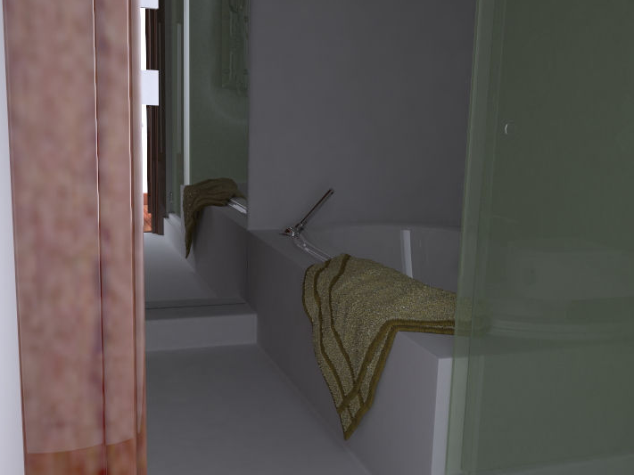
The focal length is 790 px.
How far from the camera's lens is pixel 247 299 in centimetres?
345

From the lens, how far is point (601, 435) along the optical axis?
134 centimetres

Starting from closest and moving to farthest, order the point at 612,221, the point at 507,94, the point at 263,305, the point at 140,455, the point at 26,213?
the point at 26,213
the point at 140,455
the point at 612,221
the point at 507,94
the point at 263,305

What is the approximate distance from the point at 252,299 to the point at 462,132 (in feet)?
4.10

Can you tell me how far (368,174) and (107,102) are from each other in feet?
9.93

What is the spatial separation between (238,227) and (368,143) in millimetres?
694

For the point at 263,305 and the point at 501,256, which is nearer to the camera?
the point at 501,256

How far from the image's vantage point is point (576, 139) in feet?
4.55

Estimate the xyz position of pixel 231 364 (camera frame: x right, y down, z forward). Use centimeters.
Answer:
(-33, 49, 305)

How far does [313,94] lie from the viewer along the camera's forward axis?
3.41 m

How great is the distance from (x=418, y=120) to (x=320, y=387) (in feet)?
4.98

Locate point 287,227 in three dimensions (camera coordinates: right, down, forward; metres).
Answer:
(-0.12, -0.04, 3.32)

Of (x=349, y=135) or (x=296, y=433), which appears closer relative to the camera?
(x=296, y=433)

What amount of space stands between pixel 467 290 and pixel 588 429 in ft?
1.49

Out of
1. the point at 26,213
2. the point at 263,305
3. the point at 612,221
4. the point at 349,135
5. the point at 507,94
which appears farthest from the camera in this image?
the point at 349,135

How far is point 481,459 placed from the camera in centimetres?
172

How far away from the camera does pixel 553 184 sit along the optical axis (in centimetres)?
145

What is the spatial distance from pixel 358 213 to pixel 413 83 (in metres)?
0.63

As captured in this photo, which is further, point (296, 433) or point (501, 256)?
point (296, 433)

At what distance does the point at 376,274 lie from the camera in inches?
92.4

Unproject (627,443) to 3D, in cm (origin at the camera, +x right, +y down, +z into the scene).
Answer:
(51, 34, 128)

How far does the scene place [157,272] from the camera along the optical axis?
130 inches

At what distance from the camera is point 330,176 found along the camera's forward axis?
350cm
